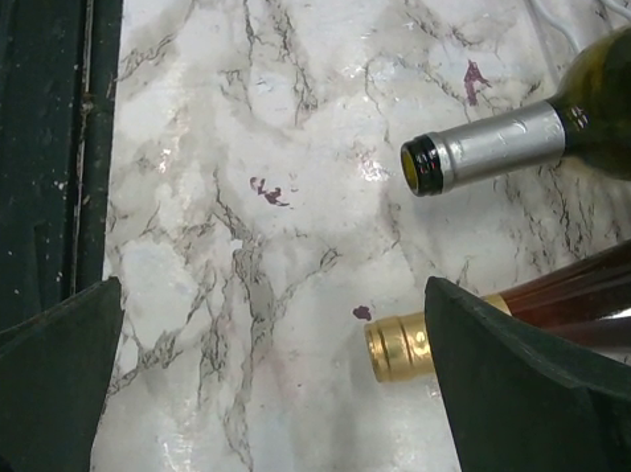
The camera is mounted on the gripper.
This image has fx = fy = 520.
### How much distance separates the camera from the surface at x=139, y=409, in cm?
~26.2 centimeters.

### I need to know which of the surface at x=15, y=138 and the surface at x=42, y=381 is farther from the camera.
The surface at x=15, y=138.

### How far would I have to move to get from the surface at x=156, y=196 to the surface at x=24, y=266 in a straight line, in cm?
~8.2 centimeters.

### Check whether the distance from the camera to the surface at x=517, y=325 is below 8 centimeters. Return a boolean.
False

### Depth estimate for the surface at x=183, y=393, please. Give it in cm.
~26.4 centimeters.

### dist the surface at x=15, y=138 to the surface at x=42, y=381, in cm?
~24.2 centimeters.

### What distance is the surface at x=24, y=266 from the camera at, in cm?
~27.7 centimeters.

